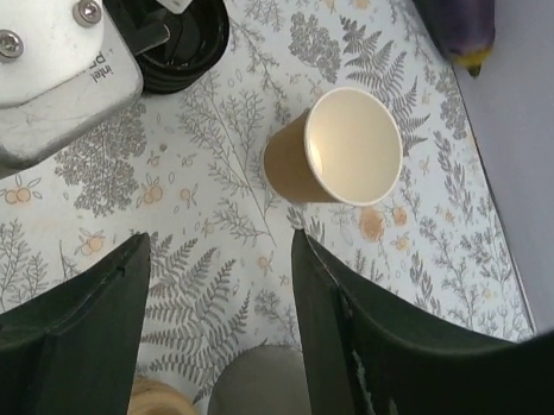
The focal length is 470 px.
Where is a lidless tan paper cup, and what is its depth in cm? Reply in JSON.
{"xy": [337, 155], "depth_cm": 38.6}
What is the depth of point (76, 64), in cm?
9.2
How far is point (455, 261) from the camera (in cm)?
49.0
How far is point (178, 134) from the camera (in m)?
0.380
